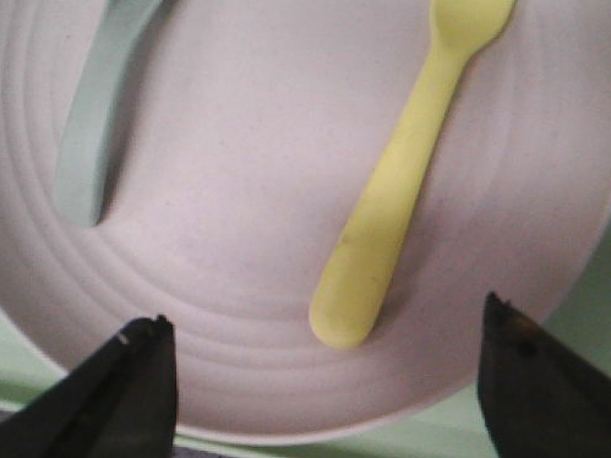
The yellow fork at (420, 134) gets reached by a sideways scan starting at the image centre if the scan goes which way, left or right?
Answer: right
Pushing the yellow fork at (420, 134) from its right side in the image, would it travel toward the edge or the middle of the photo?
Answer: the middle
